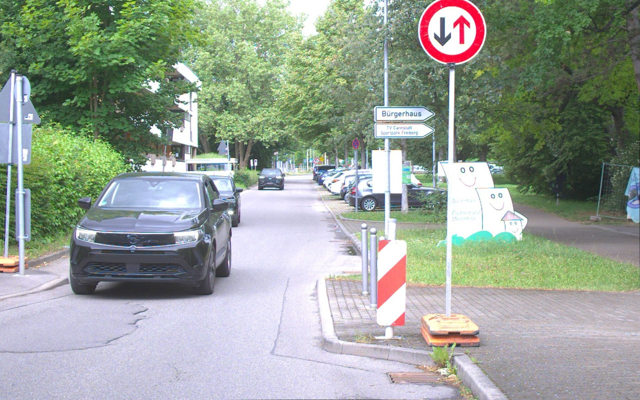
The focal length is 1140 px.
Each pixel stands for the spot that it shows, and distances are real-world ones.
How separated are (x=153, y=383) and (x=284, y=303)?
5.71 meters

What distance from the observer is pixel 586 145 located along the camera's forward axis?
4701cm

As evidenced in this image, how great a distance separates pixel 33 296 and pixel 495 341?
6.93m

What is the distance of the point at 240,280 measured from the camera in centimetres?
1733

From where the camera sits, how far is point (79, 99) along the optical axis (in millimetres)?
32150

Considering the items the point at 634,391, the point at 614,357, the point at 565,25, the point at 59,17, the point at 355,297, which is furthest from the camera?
the point at 59,17

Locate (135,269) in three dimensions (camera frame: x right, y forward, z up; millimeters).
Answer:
(-2362, 14780, -946)

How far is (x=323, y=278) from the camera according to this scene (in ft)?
58.2

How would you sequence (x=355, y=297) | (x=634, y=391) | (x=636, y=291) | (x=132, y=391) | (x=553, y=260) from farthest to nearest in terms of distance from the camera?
(x=553, y=260) → (x=636, y=291) → (x=355, y=297) → (x=132, y=391) → (x=634, y=391)

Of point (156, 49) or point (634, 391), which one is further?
point (156, 49)

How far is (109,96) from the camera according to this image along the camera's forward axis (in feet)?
111

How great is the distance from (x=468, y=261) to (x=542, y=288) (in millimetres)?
3515

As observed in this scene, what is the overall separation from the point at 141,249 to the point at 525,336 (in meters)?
5.88

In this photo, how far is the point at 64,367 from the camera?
9299mm

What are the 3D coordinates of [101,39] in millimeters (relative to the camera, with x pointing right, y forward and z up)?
(-5763, 30450, 4133)

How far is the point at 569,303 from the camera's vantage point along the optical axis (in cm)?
1451

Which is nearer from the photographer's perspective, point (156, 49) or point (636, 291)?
point (636, 291)

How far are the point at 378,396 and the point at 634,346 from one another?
2.97m

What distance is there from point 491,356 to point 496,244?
42.4 feet

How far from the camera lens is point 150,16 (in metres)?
32.0

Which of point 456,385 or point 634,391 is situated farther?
point 456,385

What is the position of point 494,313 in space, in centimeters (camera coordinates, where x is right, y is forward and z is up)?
(201, 1303, -134)

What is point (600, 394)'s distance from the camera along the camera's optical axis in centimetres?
758
